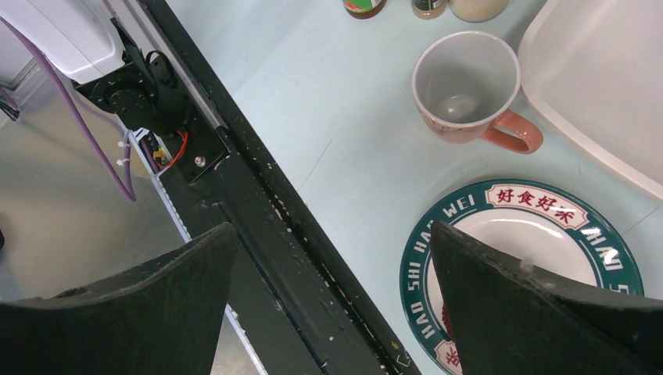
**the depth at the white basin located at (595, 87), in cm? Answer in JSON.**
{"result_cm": 32.4}

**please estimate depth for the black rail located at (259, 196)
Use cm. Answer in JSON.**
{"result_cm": 41.9}

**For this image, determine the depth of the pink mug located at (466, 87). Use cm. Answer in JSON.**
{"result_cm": 33.5}

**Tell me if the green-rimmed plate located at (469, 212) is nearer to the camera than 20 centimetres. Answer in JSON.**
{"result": false}

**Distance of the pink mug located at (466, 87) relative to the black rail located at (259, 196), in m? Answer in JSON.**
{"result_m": 0.265}

